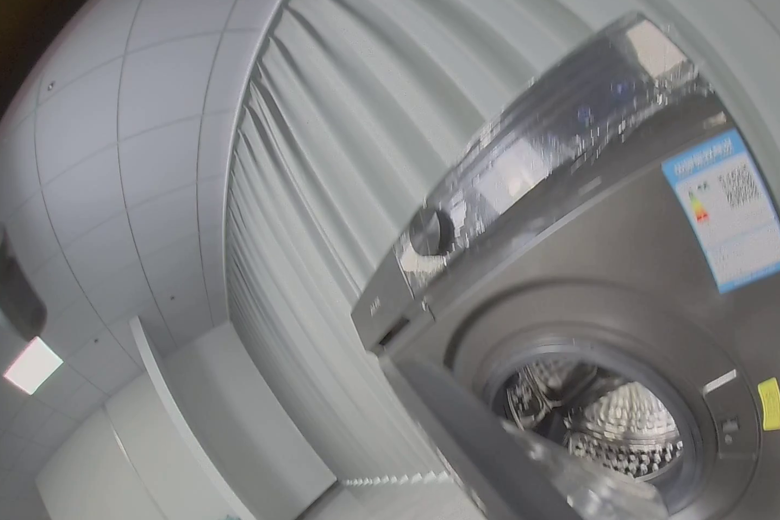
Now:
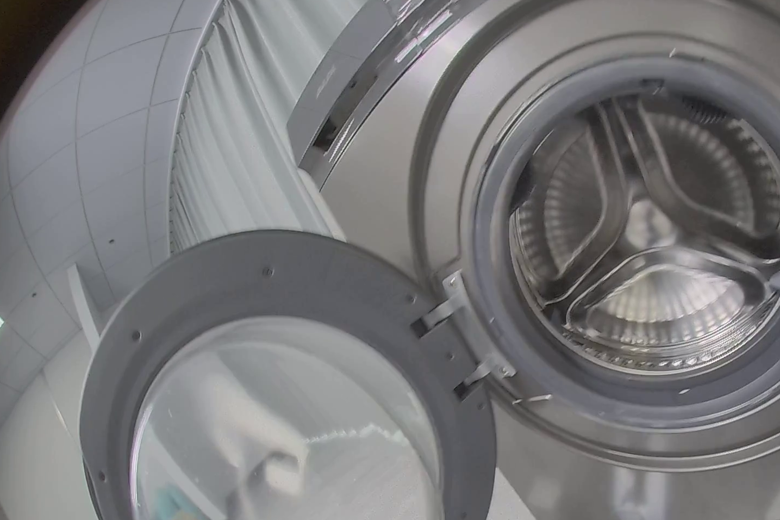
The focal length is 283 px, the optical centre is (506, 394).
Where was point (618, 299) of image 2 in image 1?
[603, 407]
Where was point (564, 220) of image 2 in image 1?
hidden
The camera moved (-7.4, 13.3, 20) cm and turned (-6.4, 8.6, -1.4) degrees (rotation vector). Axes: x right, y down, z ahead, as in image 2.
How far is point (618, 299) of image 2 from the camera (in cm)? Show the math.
In image 1: (603, 407)
Lens distortion: too large to triangulate
Depth by eye ~ 48.4 cm
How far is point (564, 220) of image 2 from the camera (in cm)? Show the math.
In image 1: hidden, so can't triangulate
Depth by eye ~ 45.2 cm
